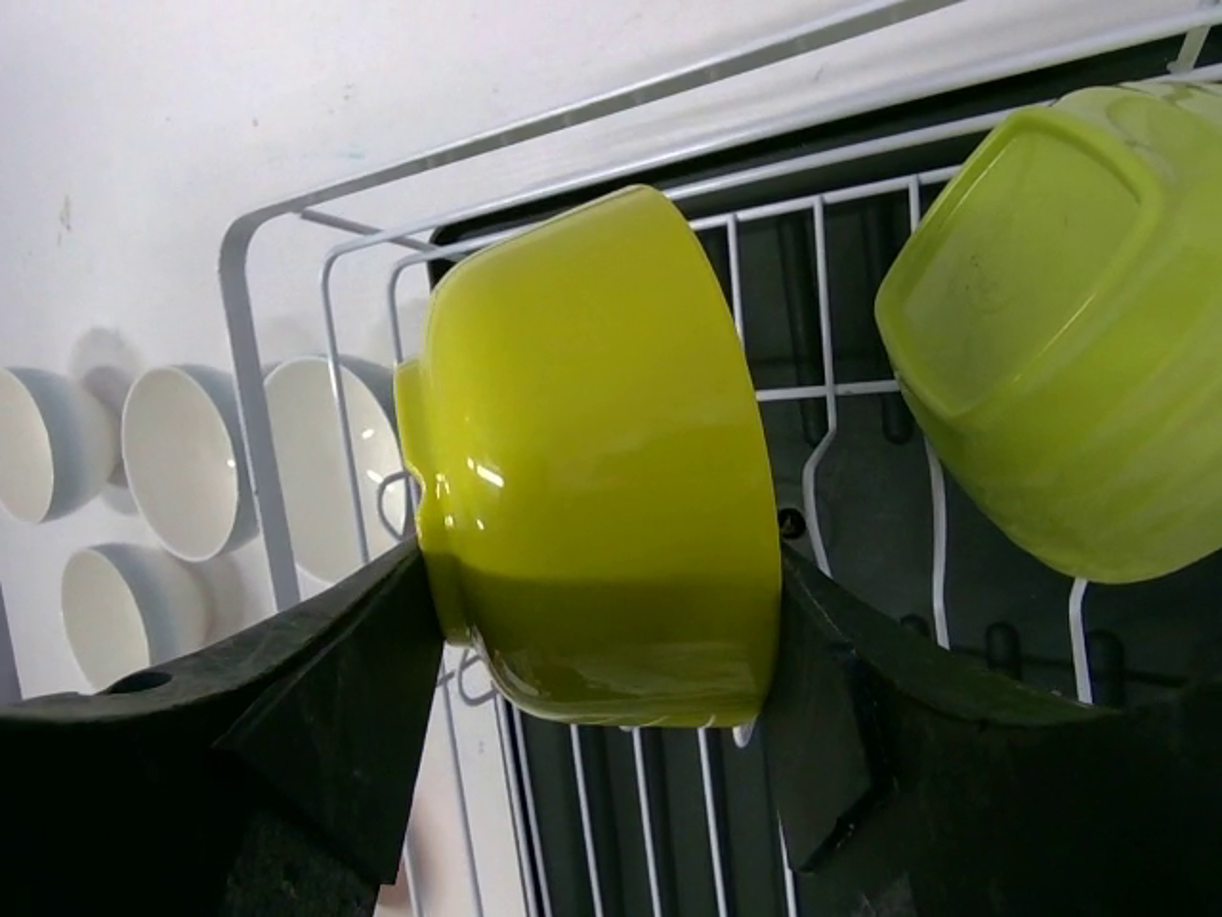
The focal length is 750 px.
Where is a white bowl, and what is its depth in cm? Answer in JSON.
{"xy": [58, 430], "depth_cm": 52.0}
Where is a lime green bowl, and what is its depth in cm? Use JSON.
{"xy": [1051, 306], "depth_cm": 14.0}
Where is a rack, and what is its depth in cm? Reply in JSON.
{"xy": [718, 224], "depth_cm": 26.1}
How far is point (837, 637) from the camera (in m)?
0.092
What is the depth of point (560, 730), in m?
0.329
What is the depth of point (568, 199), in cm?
29.9
